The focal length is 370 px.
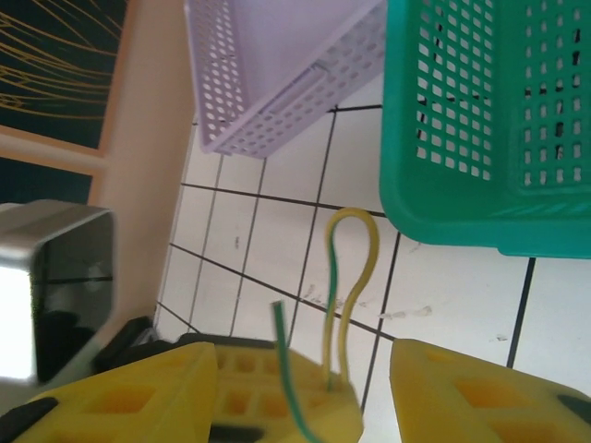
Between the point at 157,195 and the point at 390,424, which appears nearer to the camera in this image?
the point at 390,424

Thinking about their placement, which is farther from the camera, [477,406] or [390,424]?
[390,424]

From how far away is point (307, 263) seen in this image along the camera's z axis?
379 mm

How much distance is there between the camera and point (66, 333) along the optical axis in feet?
0.33

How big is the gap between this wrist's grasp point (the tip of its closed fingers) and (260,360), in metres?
0.05

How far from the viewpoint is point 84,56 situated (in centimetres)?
55.2

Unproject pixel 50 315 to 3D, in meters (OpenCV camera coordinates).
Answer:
(-0.063, 0.023, 0.093)

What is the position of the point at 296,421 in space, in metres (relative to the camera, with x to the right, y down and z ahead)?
(0.000, 0.057, 0.105)

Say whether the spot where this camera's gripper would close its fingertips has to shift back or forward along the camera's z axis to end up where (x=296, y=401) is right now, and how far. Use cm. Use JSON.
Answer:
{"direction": "forward", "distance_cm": 1.8}

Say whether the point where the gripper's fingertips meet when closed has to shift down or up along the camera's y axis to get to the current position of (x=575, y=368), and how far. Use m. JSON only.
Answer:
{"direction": "down", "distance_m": 0.051}

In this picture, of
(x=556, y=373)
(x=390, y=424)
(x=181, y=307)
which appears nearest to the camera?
(x=556, y=373)

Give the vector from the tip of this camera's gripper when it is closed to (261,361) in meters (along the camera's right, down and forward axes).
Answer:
(-0.015, 0.016, 0.043)

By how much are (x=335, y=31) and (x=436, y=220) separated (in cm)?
17.9

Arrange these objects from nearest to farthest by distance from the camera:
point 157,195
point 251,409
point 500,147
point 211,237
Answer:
point 251,409
point 500,147
point 211,237
point 157,195

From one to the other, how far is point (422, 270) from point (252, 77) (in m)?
0.34

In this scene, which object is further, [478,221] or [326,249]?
[326,249]

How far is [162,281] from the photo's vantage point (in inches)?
23.73

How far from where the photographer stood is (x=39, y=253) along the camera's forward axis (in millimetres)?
86

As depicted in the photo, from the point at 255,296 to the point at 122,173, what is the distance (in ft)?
1.14

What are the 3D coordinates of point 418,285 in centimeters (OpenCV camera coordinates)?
(9.9, 4.8, 29.1)

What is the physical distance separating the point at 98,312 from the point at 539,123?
27.7 cm

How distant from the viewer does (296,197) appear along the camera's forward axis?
0.40 meters

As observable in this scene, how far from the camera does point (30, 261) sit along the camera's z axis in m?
0.08

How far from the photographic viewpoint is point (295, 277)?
0.39 metres

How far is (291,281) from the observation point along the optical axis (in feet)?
1.29

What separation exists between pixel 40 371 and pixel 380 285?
0.864 ft

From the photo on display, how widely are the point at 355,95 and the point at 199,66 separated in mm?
206
